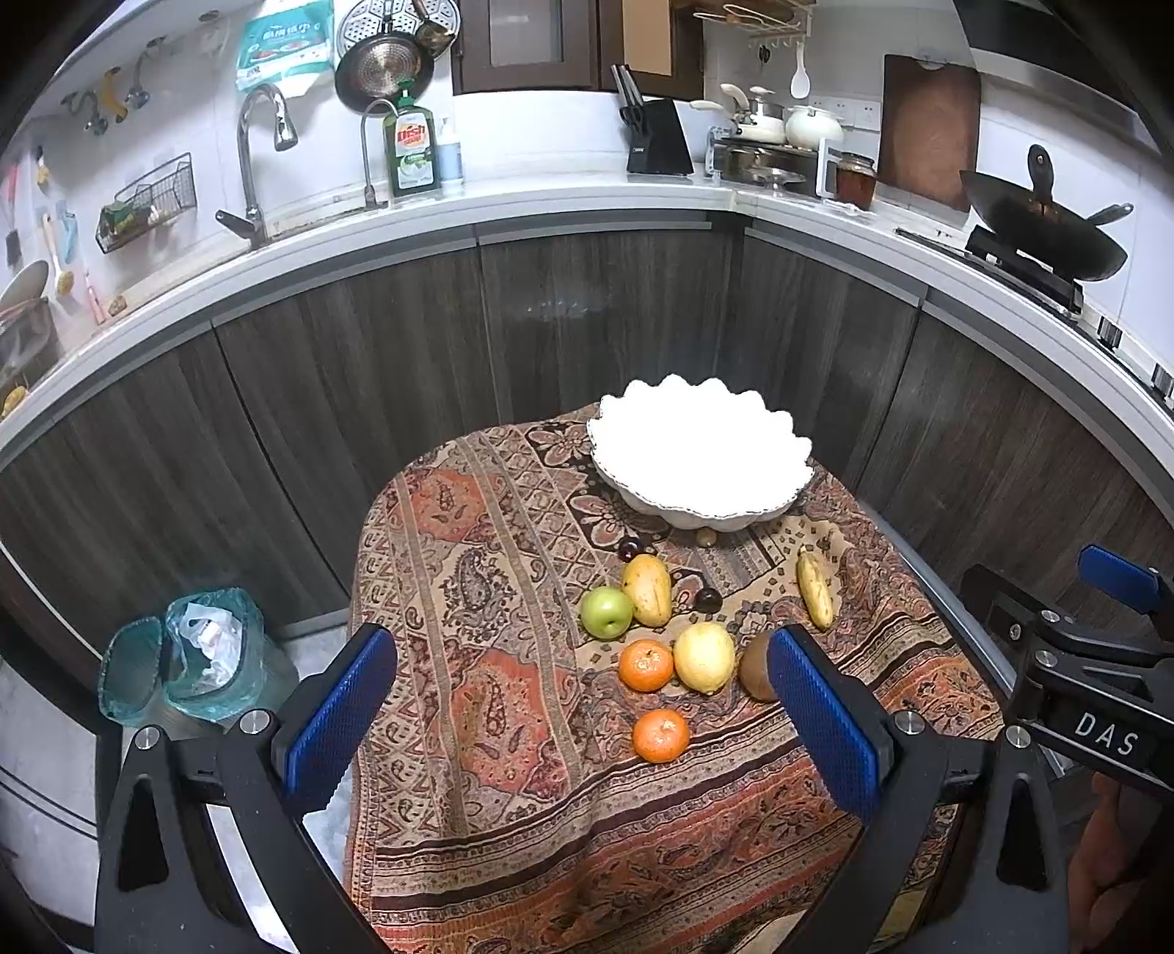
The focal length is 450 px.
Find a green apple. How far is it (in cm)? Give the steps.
Position in the image: (606, 611)
Edge pixels: (586, 593), (625, 632)
Size in pixels = sqrt((625 - 586)^2 + (632 - 593)^2) = 55 px
Actual size: about 5.2 cm
Depth = focal length * actual size / size in pixels = 450 * 5.2 / 55 = 42.5 cm
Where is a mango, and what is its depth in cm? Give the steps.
Position in the image: (648, 589)
Edge pixels: (645, 553), (648, 626)
Size in pixels = sqrt((648 - 645)^2 + (626 - 553)^2) = 73 px
Actual size: about 7.3 cm
Depth = focal length * actual size / size in pixels = 450 * 7.3 / 73 = 45.0 cm
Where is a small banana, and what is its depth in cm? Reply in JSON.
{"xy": [815, 599], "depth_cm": 40.8}
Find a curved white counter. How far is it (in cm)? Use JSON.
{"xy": [514, 213], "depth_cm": 51.5}
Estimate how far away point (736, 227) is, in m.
0.644
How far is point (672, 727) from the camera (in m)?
0.316
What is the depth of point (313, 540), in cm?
73.6
